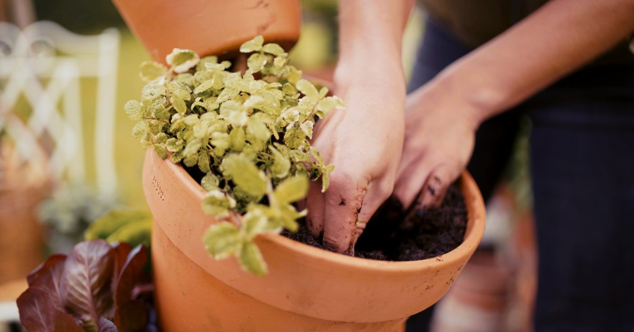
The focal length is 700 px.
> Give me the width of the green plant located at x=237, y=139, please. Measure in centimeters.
17.5 cm
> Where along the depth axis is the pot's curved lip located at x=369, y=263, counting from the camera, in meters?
0.552 m, roughly.
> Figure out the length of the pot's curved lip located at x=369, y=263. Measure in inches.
It's about 11.0 in long.
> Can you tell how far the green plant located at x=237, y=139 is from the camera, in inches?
Its depth is about 21.8 in.
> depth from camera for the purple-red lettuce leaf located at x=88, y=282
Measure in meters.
It's roughly 0.663 m from the lens.
